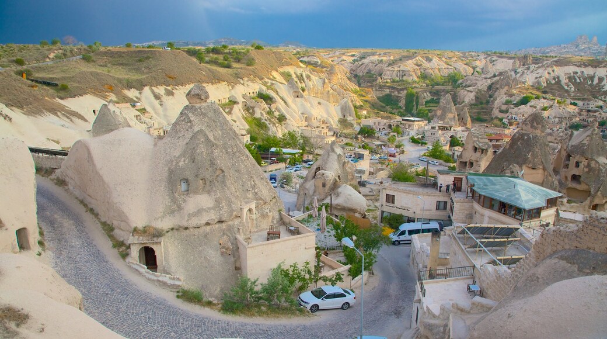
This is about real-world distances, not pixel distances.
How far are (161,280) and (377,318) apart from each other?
8.96m

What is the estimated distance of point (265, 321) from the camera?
16.0 meters

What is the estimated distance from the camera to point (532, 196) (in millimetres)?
21672

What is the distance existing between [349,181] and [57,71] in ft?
163

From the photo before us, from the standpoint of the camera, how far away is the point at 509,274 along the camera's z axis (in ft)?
42.4

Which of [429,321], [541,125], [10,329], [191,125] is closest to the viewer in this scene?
[10,329]

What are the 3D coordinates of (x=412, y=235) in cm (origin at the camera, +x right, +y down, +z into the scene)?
(607, 370, 2386)

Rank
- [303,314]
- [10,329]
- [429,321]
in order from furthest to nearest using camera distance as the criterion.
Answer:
1. [303,314]
2. [429,321]
3. [10,329]

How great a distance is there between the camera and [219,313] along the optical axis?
51.8 feet

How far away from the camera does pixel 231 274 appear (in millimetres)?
19141

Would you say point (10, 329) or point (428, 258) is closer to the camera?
point (10, 329)

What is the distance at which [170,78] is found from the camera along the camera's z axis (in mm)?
67625

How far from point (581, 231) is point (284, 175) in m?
34.6

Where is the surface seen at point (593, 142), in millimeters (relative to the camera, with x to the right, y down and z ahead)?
(21771, -2039, 32125)

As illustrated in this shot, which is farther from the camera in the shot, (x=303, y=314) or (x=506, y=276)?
(x=303, y=314)

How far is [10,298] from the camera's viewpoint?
9.82 m

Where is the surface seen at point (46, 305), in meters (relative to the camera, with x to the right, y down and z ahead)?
(-6.10, 3.22, 10.15)

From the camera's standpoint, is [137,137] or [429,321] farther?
[137,137]

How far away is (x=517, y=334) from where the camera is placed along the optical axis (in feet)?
27.0

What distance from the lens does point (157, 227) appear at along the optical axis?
733 inches

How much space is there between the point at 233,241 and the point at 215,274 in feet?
5.51

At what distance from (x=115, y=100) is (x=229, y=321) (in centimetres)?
4720

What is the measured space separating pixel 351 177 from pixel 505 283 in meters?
20.1
